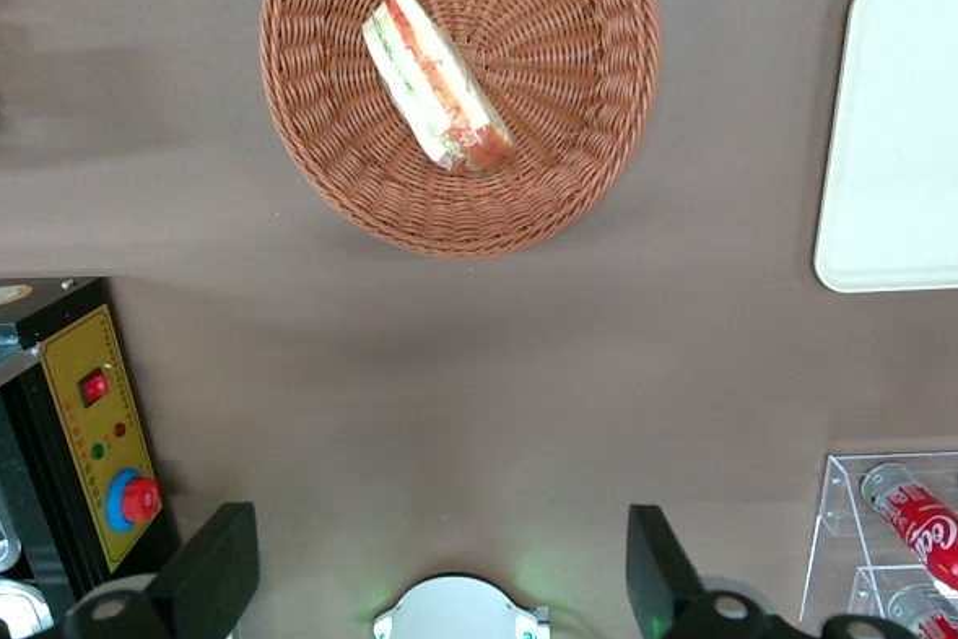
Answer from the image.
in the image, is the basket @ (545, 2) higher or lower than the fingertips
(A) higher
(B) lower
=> (A) higher
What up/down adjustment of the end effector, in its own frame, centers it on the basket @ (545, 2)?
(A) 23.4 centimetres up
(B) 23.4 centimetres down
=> (A) 23.4 centimetres up
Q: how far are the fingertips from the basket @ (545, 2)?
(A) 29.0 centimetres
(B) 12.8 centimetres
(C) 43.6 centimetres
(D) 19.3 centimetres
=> (C) 43.6 centimetres
